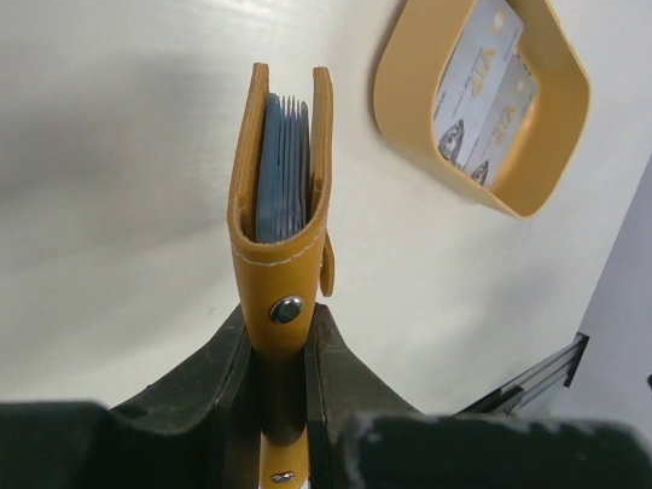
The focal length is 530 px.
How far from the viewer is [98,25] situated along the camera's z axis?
0.170 m

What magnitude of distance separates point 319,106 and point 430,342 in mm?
348

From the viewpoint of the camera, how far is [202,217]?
229 mm

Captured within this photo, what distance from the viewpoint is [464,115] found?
0.293 metres

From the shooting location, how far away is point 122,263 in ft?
0.688

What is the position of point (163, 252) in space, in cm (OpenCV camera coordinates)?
(-7.0, 0.4, 22.1)

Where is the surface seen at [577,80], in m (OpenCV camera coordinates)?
(0.165, -0.108, 0.350)

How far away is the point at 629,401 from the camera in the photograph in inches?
30.66

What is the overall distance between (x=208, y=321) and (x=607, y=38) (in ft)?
1.355

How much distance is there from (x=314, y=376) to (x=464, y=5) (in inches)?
7.98

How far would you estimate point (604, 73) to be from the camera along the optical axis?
0.474 m

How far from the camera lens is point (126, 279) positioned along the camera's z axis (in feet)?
0.700

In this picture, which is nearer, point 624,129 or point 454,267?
point 454,267

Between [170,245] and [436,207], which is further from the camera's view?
[436,207]

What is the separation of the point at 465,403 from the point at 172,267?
427 millimetres

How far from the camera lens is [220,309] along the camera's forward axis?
257 mm

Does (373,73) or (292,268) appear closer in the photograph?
(292,268)

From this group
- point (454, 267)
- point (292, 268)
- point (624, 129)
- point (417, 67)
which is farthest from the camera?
point (624, 129)

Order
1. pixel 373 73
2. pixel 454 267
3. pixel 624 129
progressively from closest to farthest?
1. pixel 373 73
2. pixel 454 267
3. pixel 624 129

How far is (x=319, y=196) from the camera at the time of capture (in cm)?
10.2

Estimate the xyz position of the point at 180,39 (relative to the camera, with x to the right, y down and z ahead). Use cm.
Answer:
(-5.4, -7.6, 19.1)

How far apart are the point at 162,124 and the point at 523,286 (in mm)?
442

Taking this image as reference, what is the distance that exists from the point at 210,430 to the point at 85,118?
0.148 m
